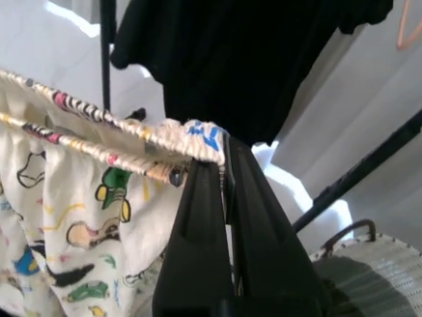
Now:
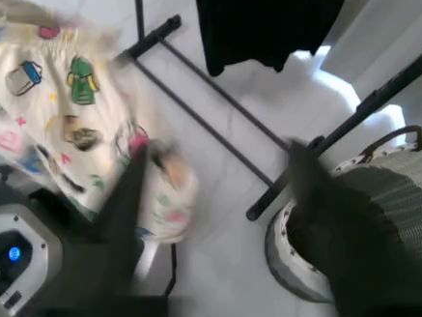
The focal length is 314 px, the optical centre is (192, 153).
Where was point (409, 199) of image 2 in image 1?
[371, 286]
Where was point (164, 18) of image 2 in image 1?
[130, 111]
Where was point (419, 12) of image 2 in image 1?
[354, 114]
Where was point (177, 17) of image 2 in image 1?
[142, 110]
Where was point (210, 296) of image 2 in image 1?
out of view
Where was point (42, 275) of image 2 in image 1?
out of view
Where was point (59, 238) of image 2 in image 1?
out of view
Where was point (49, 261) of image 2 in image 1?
out of view
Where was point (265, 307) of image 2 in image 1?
out of view
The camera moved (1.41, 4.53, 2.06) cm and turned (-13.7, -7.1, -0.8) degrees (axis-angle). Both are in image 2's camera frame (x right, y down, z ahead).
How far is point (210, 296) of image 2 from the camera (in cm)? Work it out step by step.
Match in image 1: out of view, so can't triangulate
Estimated depth ≈ 91.0 cm
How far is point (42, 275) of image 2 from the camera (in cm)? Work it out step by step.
Match in image 1: out of view, so can't triangulate
Estimated depth ≈ 44.3 cm
